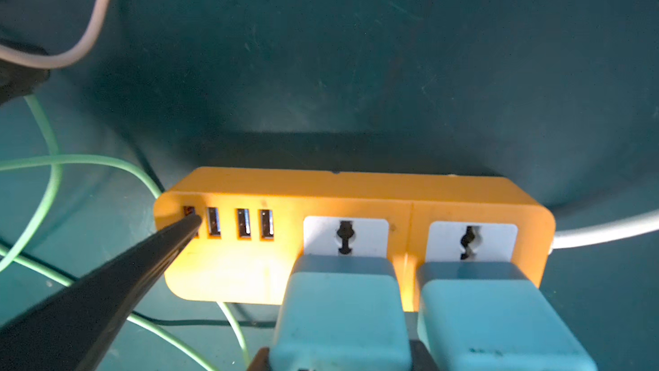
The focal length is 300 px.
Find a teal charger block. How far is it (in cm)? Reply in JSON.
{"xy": [341, 334], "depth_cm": 8.7}
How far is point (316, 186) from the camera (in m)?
0.129
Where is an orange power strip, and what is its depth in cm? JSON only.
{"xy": [233, 265], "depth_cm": 12.9}
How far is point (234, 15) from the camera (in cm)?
12.7
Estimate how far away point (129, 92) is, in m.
0.138
